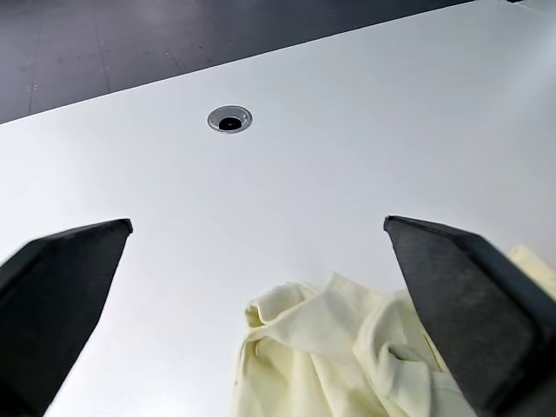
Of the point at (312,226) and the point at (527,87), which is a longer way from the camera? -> The point at (527,87)
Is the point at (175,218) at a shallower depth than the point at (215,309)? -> No
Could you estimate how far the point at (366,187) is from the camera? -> 307 millimetres
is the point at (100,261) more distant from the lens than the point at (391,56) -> No
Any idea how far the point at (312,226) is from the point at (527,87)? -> 437 millimetres
